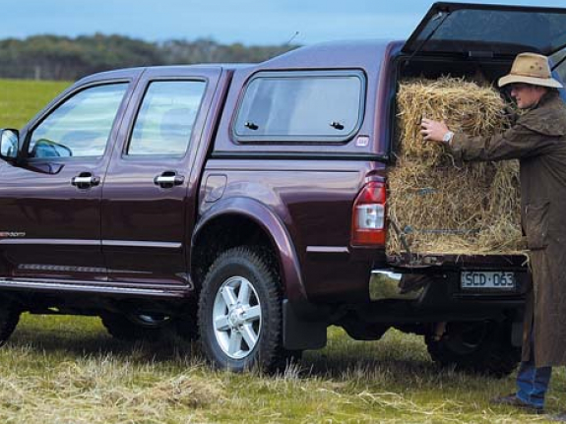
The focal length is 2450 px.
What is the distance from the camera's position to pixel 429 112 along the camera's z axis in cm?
1482

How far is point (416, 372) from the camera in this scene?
17.4 meters

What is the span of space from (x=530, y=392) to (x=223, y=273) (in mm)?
2276

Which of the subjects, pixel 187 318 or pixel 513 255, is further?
pixel 187 318

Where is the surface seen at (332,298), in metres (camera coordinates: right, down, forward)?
(0.30, 0.52, 14.81)

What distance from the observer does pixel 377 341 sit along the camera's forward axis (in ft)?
69.1

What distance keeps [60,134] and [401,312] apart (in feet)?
13.2

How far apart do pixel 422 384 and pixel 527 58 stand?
2.89 m

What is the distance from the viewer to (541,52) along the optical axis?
16.3 metres

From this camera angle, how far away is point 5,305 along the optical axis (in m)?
18.1

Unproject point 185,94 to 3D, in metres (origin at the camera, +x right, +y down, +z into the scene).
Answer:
(-0.67, -0.81, 16.90)

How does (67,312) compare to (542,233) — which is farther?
(67,312)

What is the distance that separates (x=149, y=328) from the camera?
19.4 metres

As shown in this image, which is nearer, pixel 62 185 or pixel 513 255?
pixel 513 255

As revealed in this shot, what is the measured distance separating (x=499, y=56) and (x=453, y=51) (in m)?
0.62

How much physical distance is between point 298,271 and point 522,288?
1.37 m

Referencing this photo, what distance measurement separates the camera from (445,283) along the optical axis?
47.9 ft

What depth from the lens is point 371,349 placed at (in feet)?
65.8

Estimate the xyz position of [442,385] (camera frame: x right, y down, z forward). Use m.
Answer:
(1.05, 1.15, 16.21)

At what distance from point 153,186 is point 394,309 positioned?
2.31 metres

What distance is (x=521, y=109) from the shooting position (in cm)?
1510
